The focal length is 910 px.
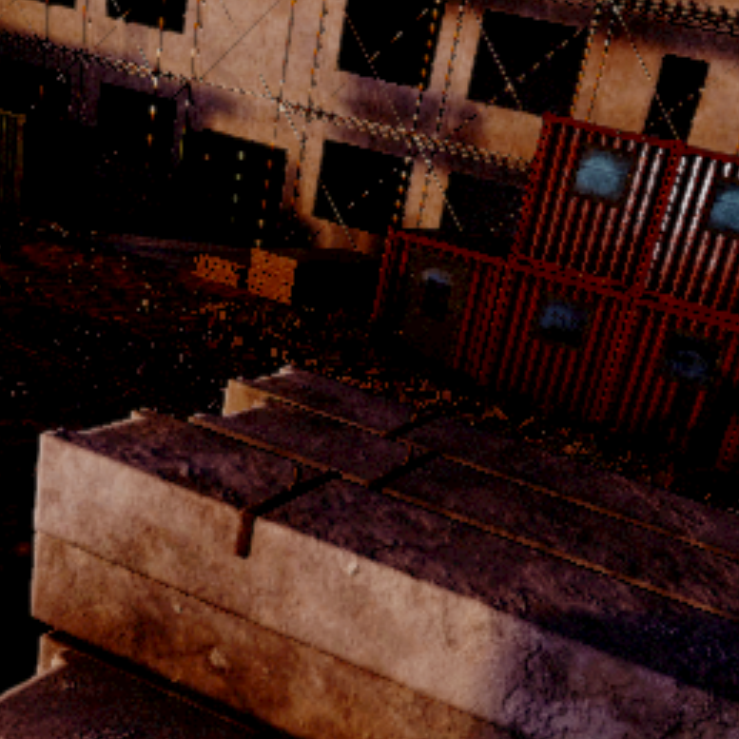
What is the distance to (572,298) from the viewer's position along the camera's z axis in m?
17.0

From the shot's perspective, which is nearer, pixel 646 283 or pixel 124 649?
pixel 124 649

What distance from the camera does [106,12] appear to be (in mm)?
30676

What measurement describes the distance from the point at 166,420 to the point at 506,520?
55.7 inches

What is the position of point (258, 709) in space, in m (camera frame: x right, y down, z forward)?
(-0.39, 1.21, 3.12)

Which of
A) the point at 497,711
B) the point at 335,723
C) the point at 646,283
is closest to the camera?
the point at 497,711

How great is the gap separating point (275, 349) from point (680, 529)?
46.7 feet

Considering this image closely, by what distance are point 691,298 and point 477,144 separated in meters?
11.1

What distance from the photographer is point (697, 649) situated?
265 cm

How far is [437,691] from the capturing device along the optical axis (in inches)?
109

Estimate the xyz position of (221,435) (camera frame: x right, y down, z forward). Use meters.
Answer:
(-0.57, 0.29, 3.71)

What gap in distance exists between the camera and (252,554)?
302cm

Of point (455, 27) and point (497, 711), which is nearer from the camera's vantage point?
point (497, 711)

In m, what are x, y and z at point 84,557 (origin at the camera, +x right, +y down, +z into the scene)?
(-1.03, 0.71, 3.38)

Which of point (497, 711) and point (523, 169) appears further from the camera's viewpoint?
point (523, 169)

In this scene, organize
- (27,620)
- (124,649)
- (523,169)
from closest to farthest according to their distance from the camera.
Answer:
1. (124,649)
2. (27,620)
3. (523,169)

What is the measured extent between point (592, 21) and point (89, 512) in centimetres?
2345

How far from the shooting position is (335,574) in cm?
289

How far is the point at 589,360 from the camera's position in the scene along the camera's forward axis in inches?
670

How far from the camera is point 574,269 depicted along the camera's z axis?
55.8 feet

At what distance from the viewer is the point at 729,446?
652 inches

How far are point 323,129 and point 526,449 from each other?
24553 mm

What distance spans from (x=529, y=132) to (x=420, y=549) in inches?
925
